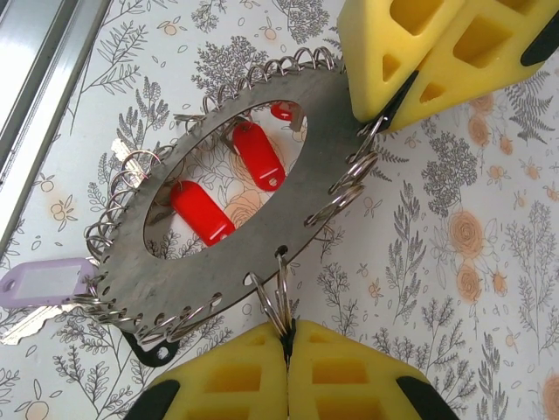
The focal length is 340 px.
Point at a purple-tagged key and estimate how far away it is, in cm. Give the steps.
Location: (41, 283)
Opposite edges: (45, 260), (49, 306)
Size in the image = √((49 − 45)² + (306 − 260)²) = 46 px
True size ≈ 2.3 cm
Depth = focal length × true size ÷ size in the image = 340 × 2.3 ÷ 46 = 17.0 cm
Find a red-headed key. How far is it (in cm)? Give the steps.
Location: (195, 206)
Opposite edges: (187, 223), (212, 201)
Size in the image = √((212 − 187)² + (223 − 201)²) = 33 px
True size ≈ 1.9 cm
Depth = focal length × true size ÷ size in the image = 340 × 1.9 ÷ 33 = 19.6 cm
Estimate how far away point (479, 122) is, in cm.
32.9
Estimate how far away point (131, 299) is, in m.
0.119
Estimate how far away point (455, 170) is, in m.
0.302
